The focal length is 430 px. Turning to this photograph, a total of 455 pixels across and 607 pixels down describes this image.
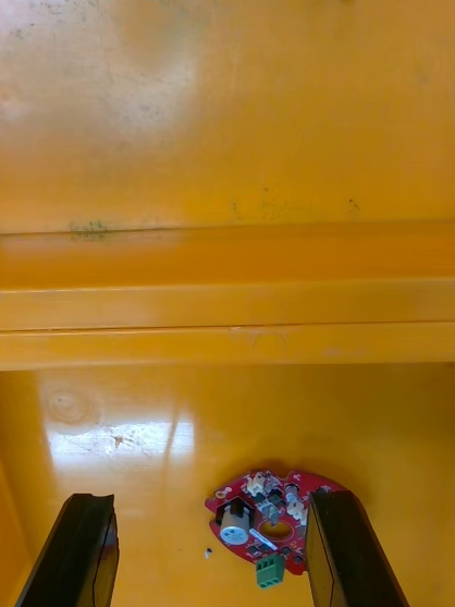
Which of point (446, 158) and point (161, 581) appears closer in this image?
point (446, 158)

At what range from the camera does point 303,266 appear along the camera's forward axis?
0.150 meters

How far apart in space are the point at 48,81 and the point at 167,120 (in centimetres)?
5.0

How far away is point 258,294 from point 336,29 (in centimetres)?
11.2

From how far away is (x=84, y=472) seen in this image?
24.8cm

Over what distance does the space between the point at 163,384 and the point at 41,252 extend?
3.59 inches

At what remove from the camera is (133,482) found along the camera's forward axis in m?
0.250

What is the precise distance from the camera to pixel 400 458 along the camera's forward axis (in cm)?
24.2

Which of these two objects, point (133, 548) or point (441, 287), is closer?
point (441, 287)

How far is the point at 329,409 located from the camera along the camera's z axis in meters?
0.230

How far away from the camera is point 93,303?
0.139m

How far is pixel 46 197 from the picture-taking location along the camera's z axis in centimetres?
18.9

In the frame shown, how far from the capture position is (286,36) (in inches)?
6.56

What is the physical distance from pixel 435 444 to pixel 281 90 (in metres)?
0.199

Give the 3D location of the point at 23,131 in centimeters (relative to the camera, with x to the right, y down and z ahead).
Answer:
(-8.7, -7.3, 17.9)

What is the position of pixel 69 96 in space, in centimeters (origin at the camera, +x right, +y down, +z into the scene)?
(-6.5, -8.5, 17.4)

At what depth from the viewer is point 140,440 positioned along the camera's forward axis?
0.238 metres

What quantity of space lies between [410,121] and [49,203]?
15.9 cm

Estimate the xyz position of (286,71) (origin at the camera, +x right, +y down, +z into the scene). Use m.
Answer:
(0.024, -0.093, 0.171)

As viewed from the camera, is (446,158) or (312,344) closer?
(312,344)

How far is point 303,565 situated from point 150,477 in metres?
0.111

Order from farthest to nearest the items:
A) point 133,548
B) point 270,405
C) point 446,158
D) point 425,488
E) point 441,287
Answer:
1. point 133,548
2. point 425,488
3. point 270,405
4. point 446,158
5. point 441,287

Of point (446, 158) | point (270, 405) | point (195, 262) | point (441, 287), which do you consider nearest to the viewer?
point (441, 287)
